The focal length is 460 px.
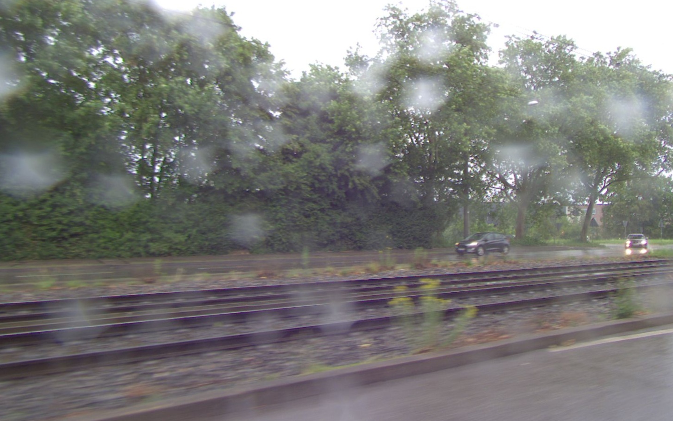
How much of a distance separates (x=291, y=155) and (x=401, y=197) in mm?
9260

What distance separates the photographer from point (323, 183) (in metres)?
29.5

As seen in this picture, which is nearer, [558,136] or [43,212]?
[43,212]

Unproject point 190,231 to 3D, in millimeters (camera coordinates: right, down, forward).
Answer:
(-7923, 1099, 25145)

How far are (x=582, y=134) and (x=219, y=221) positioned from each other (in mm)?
27272

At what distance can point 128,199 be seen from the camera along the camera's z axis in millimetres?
23906

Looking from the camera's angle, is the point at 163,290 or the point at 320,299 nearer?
the point at 320,299

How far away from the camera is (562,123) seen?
37272mm

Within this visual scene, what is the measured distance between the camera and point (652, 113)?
139 feet

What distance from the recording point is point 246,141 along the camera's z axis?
2768cm

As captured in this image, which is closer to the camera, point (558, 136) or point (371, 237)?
point (371, 237)

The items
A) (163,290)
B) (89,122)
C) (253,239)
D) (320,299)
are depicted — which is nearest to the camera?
(320,299)

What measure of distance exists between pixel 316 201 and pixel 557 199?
114 ft

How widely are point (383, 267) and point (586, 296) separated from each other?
613cm

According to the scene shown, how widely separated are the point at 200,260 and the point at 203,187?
7150 millimetres

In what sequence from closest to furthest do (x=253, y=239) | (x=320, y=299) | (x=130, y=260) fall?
(x=320, y=299)
(x=130, y=260)
(x=253, y=239)

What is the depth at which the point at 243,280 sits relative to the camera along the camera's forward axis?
11415mm

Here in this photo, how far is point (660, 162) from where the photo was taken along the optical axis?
43925 millimetres

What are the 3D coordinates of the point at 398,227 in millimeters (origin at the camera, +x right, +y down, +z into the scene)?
(4392, 1137, 32780)

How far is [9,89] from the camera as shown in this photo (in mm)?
21296

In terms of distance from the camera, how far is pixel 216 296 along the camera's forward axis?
32.0ft

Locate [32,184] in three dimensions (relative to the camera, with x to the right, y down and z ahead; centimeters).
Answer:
(-1427, -118, 2185)

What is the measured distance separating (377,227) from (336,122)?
7.47 m
